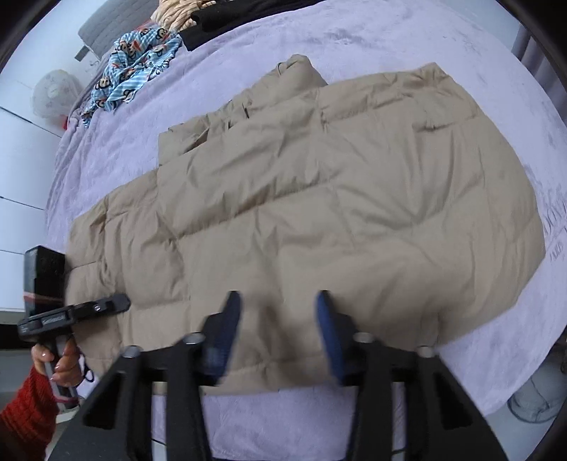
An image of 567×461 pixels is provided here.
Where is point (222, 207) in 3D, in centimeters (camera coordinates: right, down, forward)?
(-4.8, -2.9, 18.1)

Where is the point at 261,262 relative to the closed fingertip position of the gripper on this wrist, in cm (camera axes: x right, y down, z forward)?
(-1.3, -2.1, 3.1)

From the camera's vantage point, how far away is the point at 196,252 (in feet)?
0.607

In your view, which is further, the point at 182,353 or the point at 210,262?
the point at 210,262

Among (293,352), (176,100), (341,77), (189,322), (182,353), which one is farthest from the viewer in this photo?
(176,100)

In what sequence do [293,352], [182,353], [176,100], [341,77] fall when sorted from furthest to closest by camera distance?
[176,100] → [341,77] → [293,352] → [182,353]

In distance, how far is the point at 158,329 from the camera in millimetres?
178

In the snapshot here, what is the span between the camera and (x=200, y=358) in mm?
72

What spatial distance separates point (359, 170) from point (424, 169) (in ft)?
0.176

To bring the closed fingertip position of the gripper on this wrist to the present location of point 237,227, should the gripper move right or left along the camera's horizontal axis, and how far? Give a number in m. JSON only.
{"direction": "left", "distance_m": 0.035}

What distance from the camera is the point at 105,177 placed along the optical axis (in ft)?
1.227

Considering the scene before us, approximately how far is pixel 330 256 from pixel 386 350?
85 millimetres

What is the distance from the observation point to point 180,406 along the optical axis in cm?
4.5

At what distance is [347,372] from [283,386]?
10.8cm

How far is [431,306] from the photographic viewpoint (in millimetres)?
117

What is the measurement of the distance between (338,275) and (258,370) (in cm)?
9.7

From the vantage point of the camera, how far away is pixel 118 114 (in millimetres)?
400

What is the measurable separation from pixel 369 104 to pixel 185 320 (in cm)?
26.1

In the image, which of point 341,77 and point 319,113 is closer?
point 319,113

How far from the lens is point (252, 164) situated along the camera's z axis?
0.180 metres

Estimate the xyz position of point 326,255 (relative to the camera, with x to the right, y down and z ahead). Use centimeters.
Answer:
(3.4, 1.0, 14.9)

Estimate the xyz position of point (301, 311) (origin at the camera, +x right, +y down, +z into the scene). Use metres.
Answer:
(0.016, 0.047, 0.142)

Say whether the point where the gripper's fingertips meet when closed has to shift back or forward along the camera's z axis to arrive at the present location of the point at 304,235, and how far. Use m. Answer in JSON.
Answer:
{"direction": "forward", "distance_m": 0.028}

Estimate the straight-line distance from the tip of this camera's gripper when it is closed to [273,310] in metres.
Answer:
0.023

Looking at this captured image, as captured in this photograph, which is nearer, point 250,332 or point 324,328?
point 324,328

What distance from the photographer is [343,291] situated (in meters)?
0.135

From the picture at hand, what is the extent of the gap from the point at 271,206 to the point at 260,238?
27 millimetres
